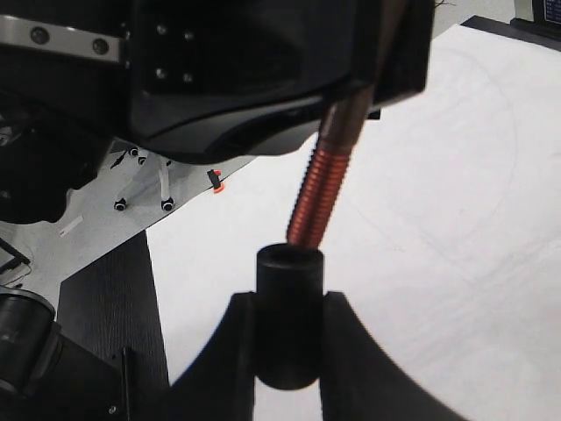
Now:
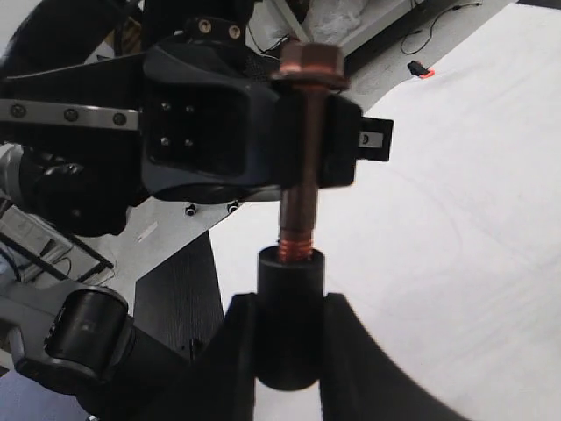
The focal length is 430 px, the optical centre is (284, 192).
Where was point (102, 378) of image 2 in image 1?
[22, 393]
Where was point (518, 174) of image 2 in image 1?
[459, 188]
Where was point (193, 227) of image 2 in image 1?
[123, 223]
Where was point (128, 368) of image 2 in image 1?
[53, 382]
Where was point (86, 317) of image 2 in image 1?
[6, 325]
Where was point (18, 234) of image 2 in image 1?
out of view
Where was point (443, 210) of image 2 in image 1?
[389, 220]
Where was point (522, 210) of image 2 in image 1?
[462, 224]
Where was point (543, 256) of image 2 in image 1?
[481, 269]
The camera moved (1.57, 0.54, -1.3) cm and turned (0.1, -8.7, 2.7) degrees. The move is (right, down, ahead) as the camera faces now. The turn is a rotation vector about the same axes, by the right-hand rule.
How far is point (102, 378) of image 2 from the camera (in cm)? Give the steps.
Match in image 1: (22, 393)
Lens distortion: small
With the camera's turn undone = (22, 393) rotated by (-0.1, 8.7, -2.7) degrees = (113, 389)
Parallax in x = 113 − 102 = 11 px
Pixels from centre = 113 − 284 = -171 px
Depth = (focal length × move right − pixels from centre × move ahead) / parallax = (430 × 1.57 − (-171) × (-1.3)) / 11 = (675.1 − 222.3) / 11 = 452.8 / 11 = 41.2 cm
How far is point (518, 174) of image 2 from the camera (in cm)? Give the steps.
Match in image 1: (459, 188)
Lens distortion: small
With the camera's turn undone = (459, 188) rotated by (-0.1, 8.7, -2.7) degrees = (540, 178)
Parallax in x = 540 − 518 = 22 px
Pixels from centre = 540 − 284 = 256 px
Depth = (focal length × move right − pixels from centre × move ahead) / parallax = (430 × 1.57 − 256 × (-1.3)) / 22 = (675.1 − (-332.8)) / 22 = 1007.9 / 22 = 45.8 cm
